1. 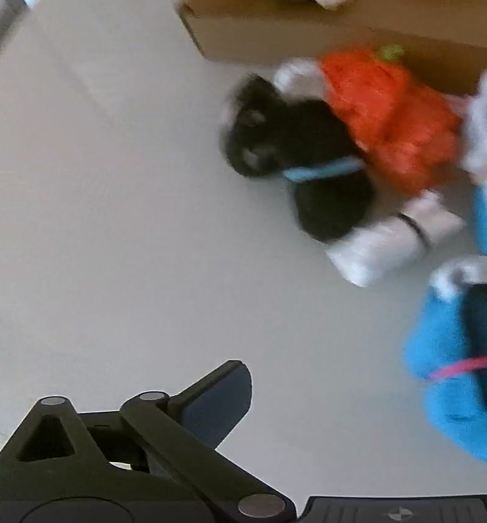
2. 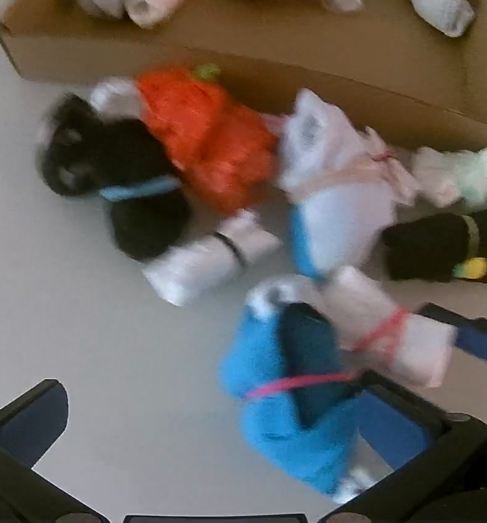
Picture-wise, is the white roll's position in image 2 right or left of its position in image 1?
left
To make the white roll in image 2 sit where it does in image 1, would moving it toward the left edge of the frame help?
no
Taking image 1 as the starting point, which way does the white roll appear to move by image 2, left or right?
left
